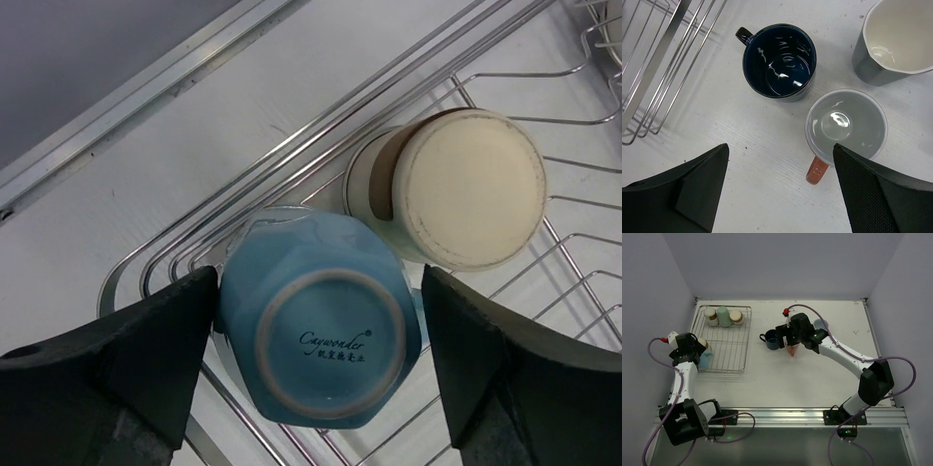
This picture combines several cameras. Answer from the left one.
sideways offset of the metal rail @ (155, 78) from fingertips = 102 mm left
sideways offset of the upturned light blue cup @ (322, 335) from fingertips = 3 mm right
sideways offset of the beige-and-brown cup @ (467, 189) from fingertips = 57 mm right
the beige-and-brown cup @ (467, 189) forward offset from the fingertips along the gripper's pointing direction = 32 mm
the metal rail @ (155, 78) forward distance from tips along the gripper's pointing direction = 152 mm
